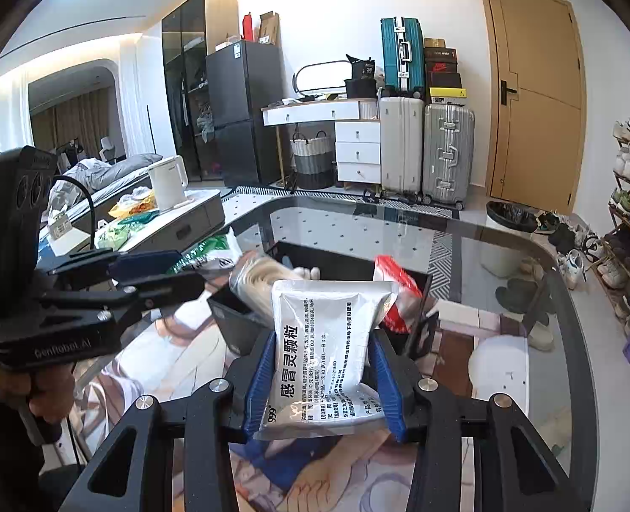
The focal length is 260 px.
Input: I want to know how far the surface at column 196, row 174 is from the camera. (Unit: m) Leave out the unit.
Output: 2.75
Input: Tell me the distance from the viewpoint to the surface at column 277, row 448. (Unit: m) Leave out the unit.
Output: 0.16
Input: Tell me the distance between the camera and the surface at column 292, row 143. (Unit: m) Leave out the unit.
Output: 2.03
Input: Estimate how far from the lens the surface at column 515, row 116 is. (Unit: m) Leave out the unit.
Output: 1.40
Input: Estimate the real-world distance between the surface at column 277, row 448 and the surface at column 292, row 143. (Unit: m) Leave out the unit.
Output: 2.17
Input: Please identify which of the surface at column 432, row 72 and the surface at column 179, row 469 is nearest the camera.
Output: surface at column 179, row 469
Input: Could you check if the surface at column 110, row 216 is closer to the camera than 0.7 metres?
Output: no
